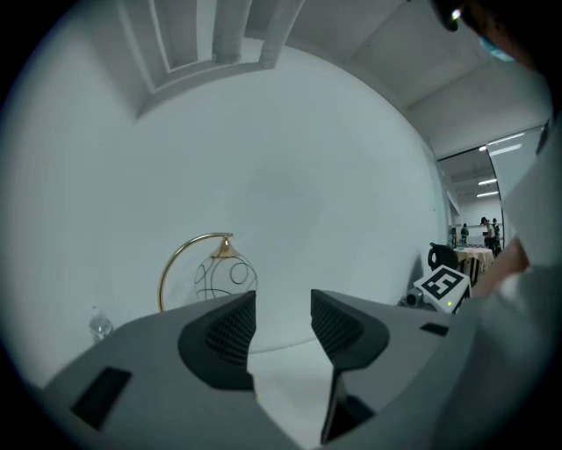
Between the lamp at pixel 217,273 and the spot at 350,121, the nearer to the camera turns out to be the lamp at pixel 217,273.
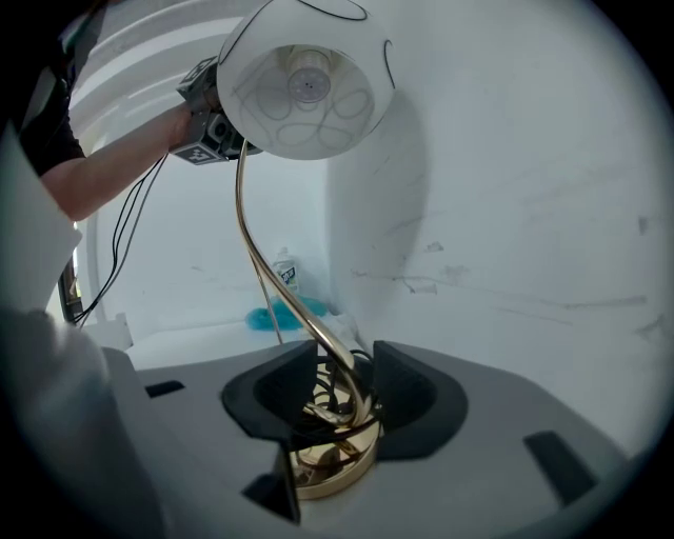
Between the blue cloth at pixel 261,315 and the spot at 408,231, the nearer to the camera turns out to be the spot at 408,231.
